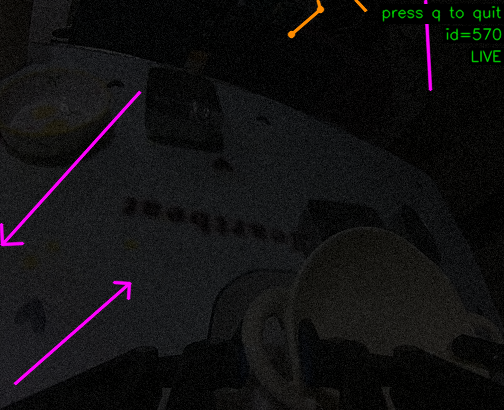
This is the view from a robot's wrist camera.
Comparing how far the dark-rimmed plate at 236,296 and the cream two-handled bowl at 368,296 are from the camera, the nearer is the cream two-handled bowl.
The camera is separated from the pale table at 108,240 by 0.276m.
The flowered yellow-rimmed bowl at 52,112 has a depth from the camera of 0.339m.
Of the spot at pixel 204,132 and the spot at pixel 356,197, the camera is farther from the spot at pixel 356,197.
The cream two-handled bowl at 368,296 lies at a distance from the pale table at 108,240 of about 0.230m.
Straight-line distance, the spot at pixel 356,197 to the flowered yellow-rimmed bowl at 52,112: 0.479m.
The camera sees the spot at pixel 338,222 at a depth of 0.415m.
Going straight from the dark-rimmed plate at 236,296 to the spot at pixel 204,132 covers 0.215m.
